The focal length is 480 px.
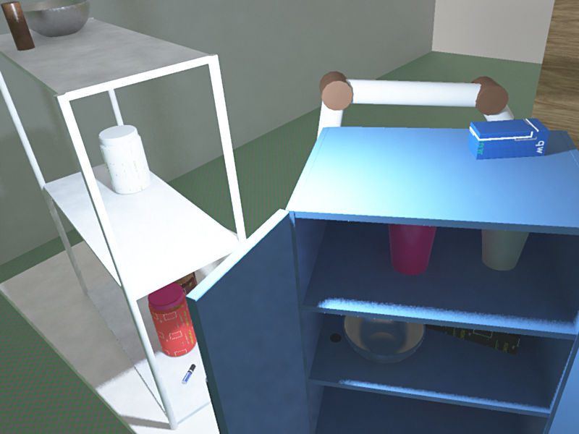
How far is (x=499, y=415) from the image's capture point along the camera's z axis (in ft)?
2.86

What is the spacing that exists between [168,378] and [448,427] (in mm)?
554

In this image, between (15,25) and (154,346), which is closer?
(15,25)

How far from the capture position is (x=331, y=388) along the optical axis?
94.9 centimetres

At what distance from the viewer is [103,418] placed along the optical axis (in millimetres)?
1701

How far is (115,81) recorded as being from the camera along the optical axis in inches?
23.63

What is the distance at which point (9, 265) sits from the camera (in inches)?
99.65

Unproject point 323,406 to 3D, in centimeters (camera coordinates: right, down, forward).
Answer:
(6.5, 35.9, 91.6)

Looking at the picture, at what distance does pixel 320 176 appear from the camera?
674mm

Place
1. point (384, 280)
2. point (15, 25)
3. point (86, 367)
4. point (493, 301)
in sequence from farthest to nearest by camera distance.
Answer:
1. point (86, 367)
2. point (15, 25)
3. point (384, 280)
4. point (493, 301)

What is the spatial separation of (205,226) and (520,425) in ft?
2.17

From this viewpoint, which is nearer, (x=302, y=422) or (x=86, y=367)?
(x=302, y=422)

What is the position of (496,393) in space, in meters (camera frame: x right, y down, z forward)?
(0.312, 0.266, 0.727)

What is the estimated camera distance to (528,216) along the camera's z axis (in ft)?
1.81

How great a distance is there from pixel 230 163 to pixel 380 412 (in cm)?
53.5

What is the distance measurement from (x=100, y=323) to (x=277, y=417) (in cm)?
63.3

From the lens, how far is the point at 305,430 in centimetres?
82.9
